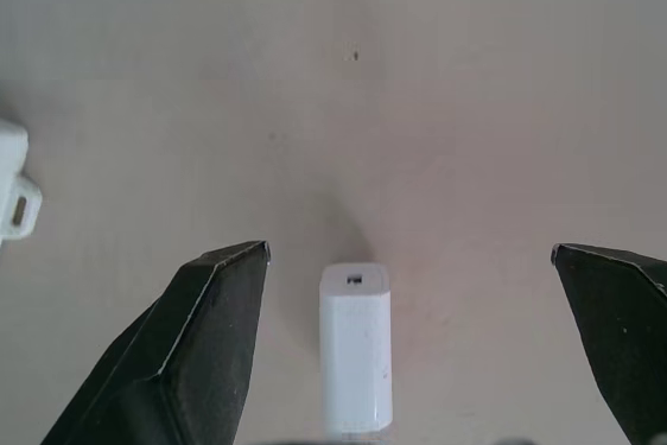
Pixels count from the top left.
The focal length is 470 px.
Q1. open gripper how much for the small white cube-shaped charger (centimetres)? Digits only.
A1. 2

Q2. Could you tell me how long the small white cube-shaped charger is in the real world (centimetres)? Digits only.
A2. 5

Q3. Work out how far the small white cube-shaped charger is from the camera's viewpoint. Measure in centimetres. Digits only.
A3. 13

